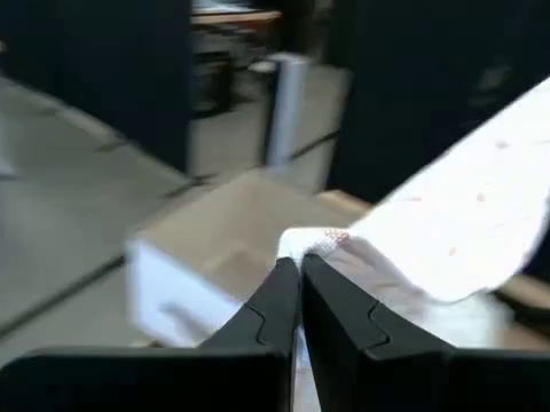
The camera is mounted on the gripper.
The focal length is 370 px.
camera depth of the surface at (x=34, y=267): 179.1 centimeters
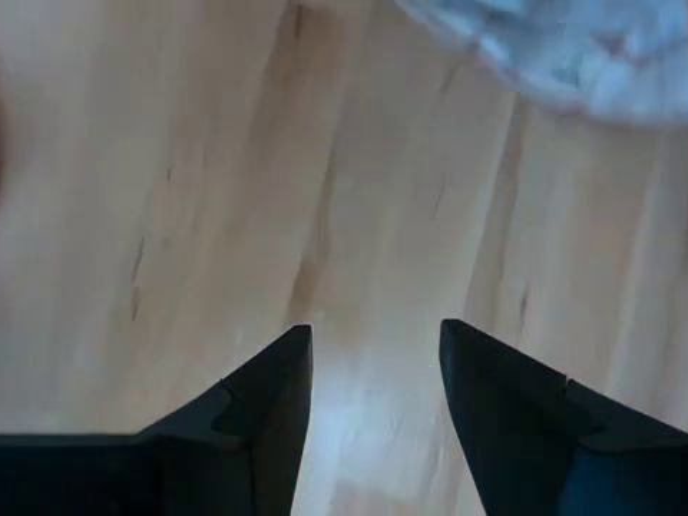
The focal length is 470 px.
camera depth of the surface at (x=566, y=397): 6.8 centimeters
